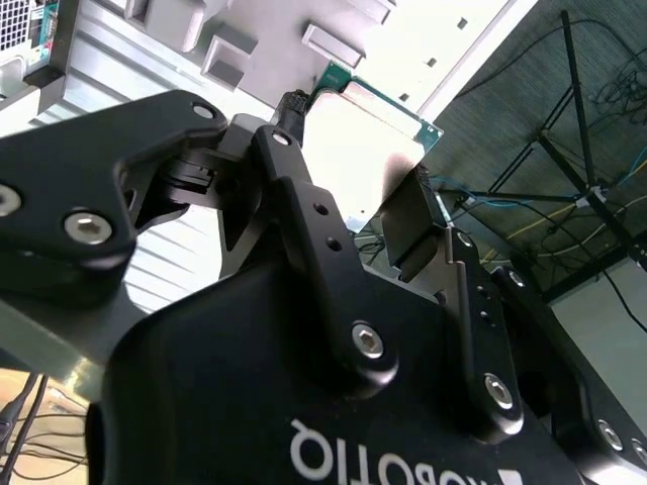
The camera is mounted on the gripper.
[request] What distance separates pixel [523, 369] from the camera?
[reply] approximately 11.1 centimeters
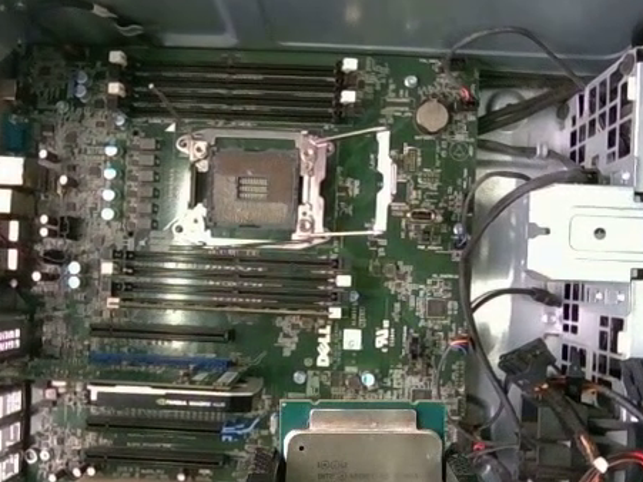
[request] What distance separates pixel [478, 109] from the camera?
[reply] approximately 38.7 centimeters
